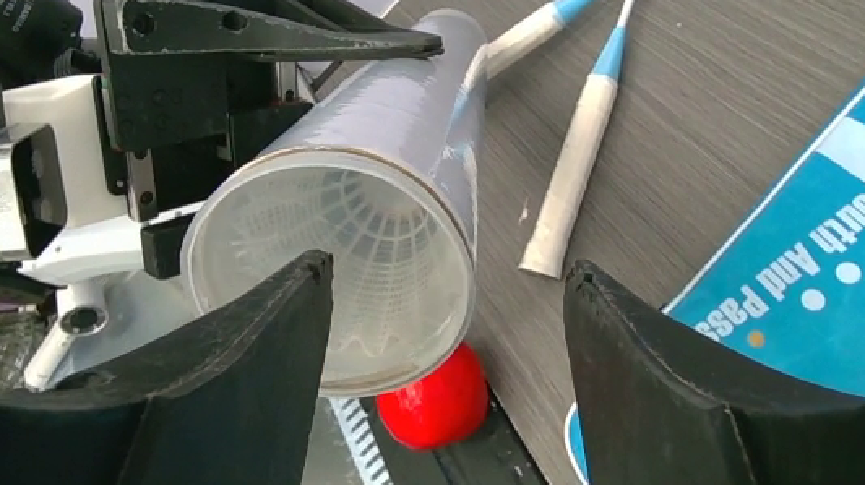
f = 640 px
I want to know the distance between the gripper fingertips and the white racket handle at (546, 248). Answer in cm. Leave out the unit. 31.4
Is the red ball at (438, 411) left or right of the gripper, and by how much in cm? left by 0.9
Along the approach direction, how far is the red ball at (438, 411) past the fingertips in cm? Leave out the unit. 7.2
